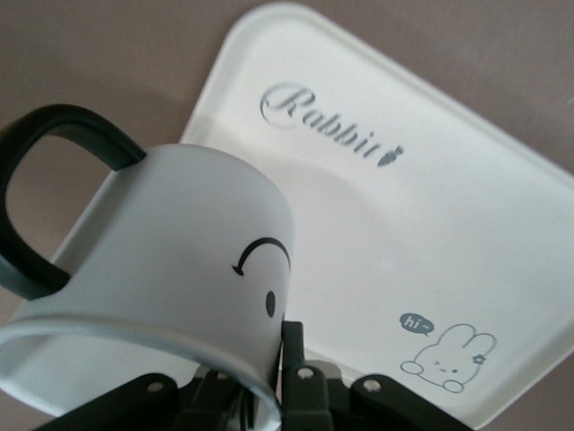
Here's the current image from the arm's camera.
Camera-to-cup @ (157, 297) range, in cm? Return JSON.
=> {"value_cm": 11.1}
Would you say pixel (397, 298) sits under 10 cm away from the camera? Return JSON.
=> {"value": false}
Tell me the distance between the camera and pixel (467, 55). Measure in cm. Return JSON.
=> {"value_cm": 20.9}
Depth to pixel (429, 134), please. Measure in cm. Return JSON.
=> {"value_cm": 22.3}
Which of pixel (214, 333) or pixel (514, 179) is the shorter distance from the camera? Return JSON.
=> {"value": "pixel (214, 333)"}
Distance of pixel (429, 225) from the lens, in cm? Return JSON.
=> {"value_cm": 24.9}
